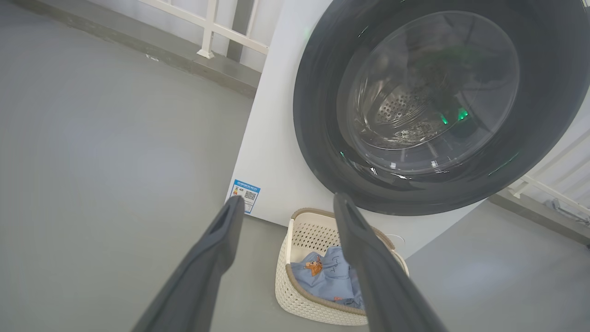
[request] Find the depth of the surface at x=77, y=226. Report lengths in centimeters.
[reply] The surface at x=77, y=226 sits about 44.9 cm away.
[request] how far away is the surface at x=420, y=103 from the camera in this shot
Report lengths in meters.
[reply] Depth: 0.448 m.
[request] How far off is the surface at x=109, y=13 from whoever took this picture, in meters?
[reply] The camera is 1.118 m from the surface at x=109, y=13.
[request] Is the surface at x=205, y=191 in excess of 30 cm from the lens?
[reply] Yes
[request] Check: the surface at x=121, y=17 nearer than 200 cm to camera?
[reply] Yes
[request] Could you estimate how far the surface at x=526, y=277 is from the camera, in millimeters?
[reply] Its depth is about 968 mm.
